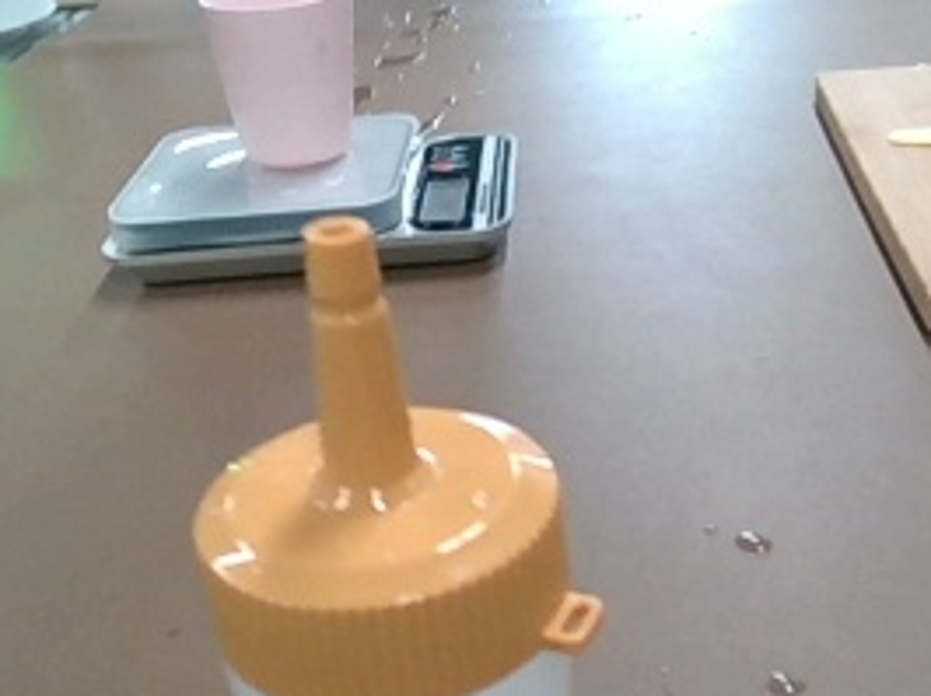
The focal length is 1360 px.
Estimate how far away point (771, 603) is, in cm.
41.5
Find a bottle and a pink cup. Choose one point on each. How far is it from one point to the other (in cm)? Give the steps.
Bottle: at (383, 547), depth ~ 18.0 cm
Pink cup: at (281, 29), depth ~ 64.2 cm
Difference across the image ~ 22.6 cm
Depth difference = 64.2 - 18.0 = 46.2 cm
Straight-line distance = sqrt(difference across the image**2 + depth difference**2) = sqrt(22.6**2 + 46.2**2) = 51.4 cm
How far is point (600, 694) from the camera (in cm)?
38.8
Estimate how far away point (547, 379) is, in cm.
55.3
